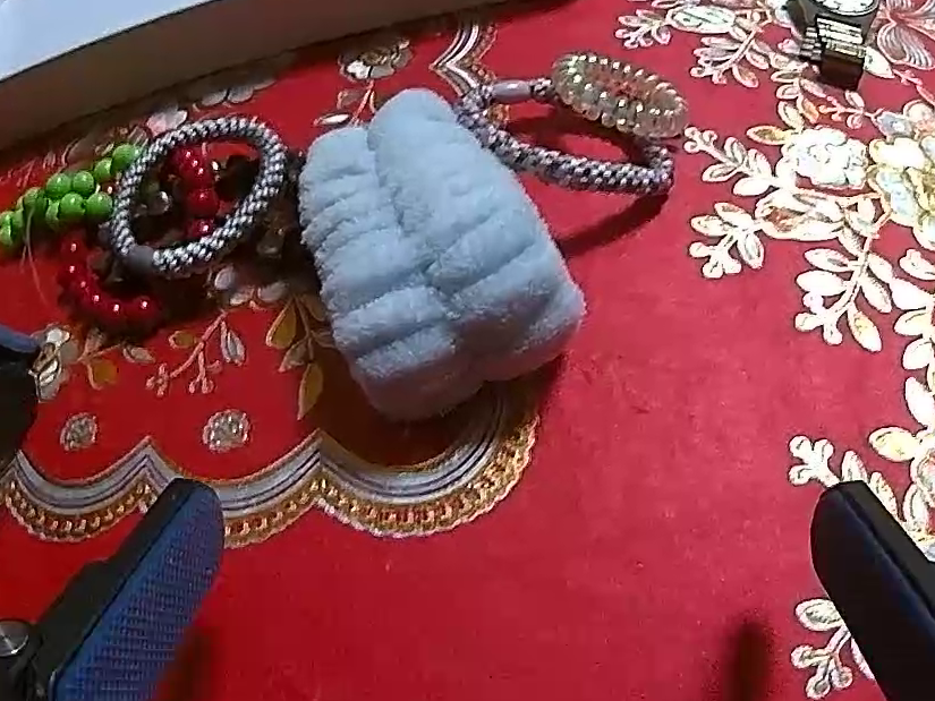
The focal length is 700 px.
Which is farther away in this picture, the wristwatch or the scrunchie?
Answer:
The wristwatch.
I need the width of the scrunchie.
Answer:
0.048 m.
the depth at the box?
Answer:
0.229 m.
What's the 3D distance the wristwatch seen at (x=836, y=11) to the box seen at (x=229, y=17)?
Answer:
0.228 m.
